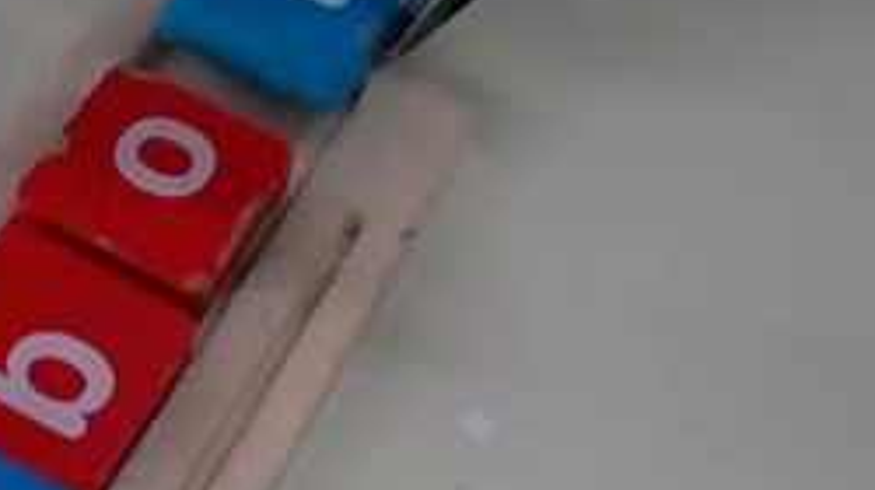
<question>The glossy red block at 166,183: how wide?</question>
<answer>1.3 in.</answer>
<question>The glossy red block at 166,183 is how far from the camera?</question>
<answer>7.8 in.</answer>
